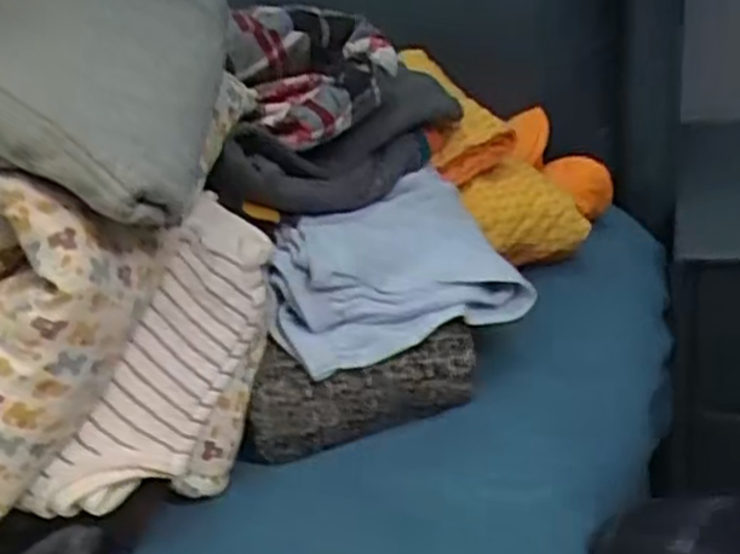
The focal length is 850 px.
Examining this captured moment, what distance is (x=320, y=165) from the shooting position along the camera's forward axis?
1.998 feet

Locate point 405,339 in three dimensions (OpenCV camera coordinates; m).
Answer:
(0.023, 0.040, 0.549)

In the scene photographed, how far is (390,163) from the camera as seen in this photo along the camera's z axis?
65.5 cm

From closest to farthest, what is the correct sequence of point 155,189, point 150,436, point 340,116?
point 155,189 < point 150,436 < point 340,116

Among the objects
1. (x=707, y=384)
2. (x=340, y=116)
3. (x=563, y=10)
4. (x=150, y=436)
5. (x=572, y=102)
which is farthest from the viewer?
(x=572, y=102)

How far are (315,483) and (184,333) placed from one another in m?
0.121

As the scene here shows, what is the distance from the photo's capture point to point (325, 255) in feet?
1.800

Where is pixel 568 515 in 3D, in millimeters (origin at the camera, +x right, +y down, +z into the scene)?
(109, 132, 464)

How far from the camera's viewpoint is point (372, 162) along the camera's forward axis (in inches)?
25.37

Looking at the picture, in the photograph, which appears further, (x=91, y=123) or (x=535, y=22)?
(x=535, y=22)

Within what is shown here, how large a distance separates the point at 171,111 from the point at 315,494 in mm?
235

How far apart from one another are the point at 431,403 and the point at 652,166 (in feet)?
2.444

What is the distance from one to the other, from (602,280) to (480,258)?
226 millimetres

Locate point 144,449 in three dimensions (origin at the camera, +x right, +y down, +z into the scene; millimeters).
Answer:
(-123, 95, 469)

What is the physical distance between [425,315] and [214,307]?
0.452 feet

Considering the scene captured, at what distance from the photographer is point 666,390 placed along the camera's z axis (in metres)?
0.750

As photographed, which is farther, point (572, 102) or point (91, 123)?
point (572, 102)

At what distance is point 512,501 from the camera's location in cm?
47.3

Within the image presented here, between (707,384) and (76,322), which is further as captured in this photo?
(707,384)

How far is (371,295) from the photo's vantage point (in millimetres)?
553

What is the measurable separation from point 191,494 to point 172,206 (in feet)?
0.628

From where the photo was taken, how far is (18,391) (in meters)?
0.409

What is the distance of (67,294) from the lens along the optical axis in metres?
0.397
